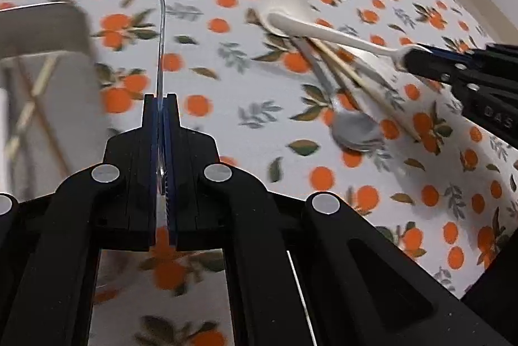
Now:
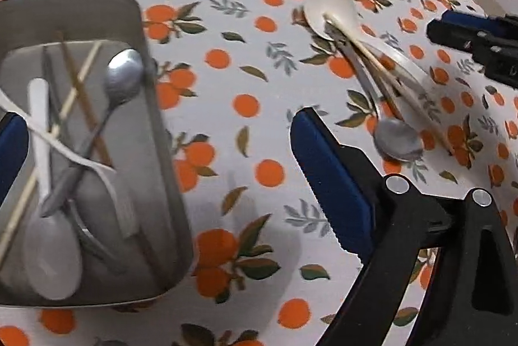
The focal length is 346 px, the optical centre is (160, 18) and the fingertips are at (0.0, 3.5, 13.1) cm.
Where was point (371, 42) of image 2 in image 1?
[328, 36]
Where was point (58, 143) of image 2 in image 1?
[17, 152]
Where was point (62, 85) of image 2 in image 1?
[20, 97]
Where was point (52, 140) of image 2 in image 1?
[12, 149]
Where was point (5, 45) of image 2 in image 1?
out of view
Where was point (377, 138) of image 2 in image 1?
[334, 131]
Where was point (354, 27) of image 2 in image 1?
[310, 23]
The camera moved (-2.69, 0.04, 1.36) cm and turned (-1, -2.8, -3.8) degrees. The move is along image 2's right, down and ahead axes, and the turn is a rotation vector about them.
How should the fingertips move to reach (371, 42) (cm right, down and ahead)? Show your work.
Same point in image 1: (328, 36)
Lens distortion: too large to triangulate
Estimated depth ~ 28.0 cm
Right of the camera ~ 19.8 cm
Down from the camera ~ 2.3 cm
From the fingertips = (right, down, depth) - fingertips = (19.8, 2.3, 28.0) - (0.0, 3.5, 13.1) = (19.8, -1.2, 14.9) cm
Between the fingers? no
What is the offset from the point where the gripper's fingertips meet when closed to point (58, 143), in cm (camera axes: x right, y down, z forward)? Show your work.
Same point in image 1: (17, 152)
Lens distortion: too large to triangulate
Estimated depth ~ 19.9 cm
Right of the camera ~ -6.4 cm
Down from the camera ~ 7.8 cm
From the fingertips = (right, down, depth) - fingertips = (-6.4, 7.8, 19.9) - (0.0, 3.5, 13.1) = (-6.4, 4.3, 6.8) cm
Between the fingers? no
